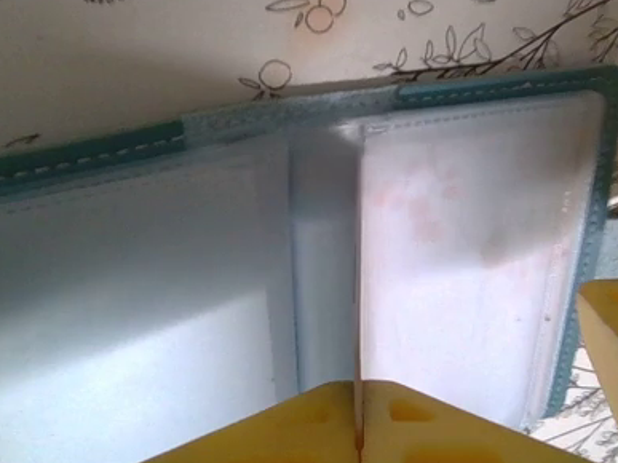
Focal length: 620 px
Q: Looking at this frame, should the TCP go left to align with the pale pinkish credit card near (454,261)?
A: no
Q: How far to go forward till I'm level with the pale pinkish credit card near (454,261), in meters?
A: Around 0.048m forward.
